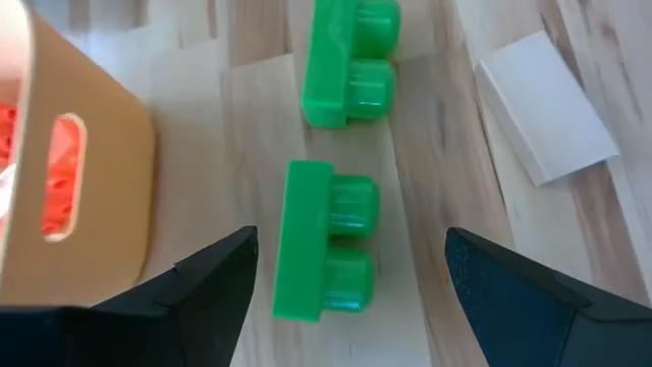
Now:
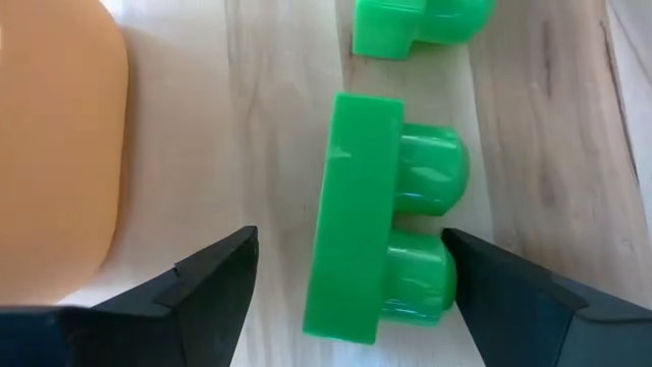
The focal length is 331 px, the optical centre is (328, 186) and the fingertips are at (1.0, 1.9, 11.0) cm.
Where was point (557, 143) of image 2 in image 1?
[451, 179]
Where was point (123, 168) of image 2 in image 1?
[152, 206]
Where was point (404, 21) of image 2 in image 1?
[332, 112]
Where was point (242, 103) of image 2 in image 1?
[235, 159]
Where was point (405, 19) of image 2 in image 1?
[333, 111]
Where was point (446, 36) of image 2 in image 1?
[368, 114]
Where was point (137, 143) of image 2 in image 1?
[161, 187]
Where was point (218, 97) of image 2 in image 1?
[217, 155]
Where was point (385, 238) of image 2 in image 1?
[323, 254]
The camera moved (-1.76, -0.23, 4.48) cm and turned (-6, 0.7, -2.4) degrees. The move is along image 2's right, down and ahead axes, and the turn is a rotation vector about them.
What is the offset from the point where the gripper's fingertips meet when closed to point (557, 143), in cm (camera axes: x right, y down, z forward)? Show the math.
In image 1: (451, 179)
Lens distortion: small
Without the rotation = (451, 179) rotated by (6, -0.7, 2.4) degrees = (448, 149)
Shift in x = 448 − 557 = -109 px
Pixels from centre = 448 − 328 = 120 px
Depth = (focal length × move right − pixels from centre × move ahead) ÷ shift = (331 × (-1.76) − 120 × 4.48) ÷ (-109) = (-582.56 − 537.6) ÷ (-109) = -1120.16 ÷ (-109) = 10.3 cm
Right of the camera = (x − centre x) × depth ÷ focal length = (557 − 328) × 10.3 ÷ 331 = 7.1 cm
Down from the camera = (y − centre y) × depth ÷ focal length = (143 − 186) × 10.3 ÷ 331 = -1.3 cm
From the fingertips = (right, down, depth) − fingertips = (7.1, -1.3, 10.3) − (1.0, 1.9, 11.0) = (6.1, -3.2, -0.7) cm
Would closing now pinch that exact spot? no
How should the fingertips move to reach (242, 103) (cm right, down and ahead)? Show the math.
In image 1: (235, 159)
Lens distortion: small, but there's too little parallax to triangulate reliably
Depth by eye ≈ 11.9 cm
Right of the camera = (x − centre x) × depth ÷ focal length = (242 − 328) × 11.9 ÷ 331 = -3.1 cm
Down from the camera = (y − centre y) × depth ÷ focal length = (103 − 186) × 11.9 ÷ 331 = -3.0 cm
From the fingertips = (right, down, depth) − fingertips = (-3.1, -3.0, 11.9) − (1.0, 1.9, 11.0) = (-4.1, -4.9, 0.9) cm
Would closing now pinch that exact spot? no
